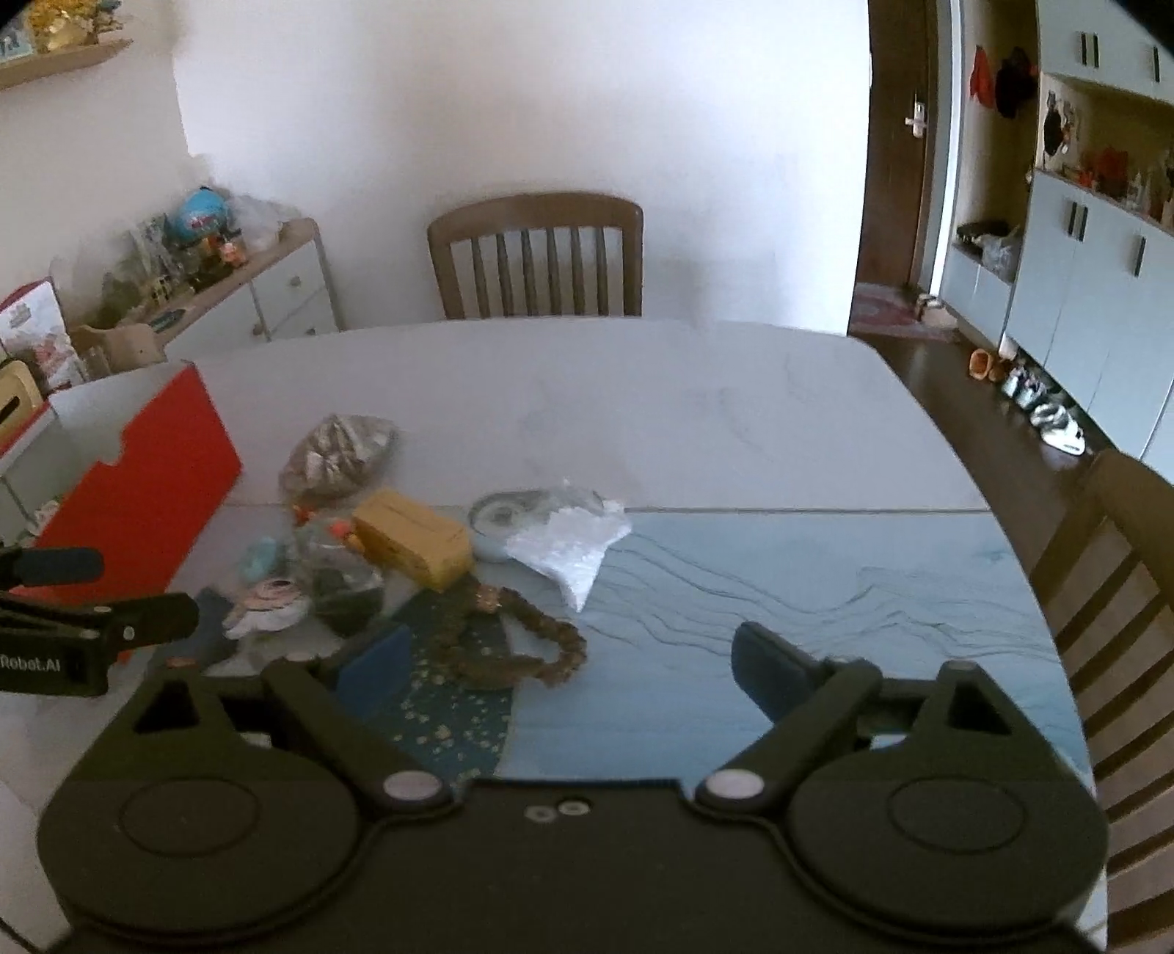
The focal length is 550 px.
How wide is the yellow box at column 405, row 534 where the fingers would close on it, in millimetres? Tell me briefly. The breadth of the yellow box at column 405, row 534 is about 40 millimetres.
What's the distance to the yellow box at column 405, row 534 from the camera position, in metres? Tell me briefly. The distance between the lens and the yellow box at column 405, row 534 is 0.287 metres.
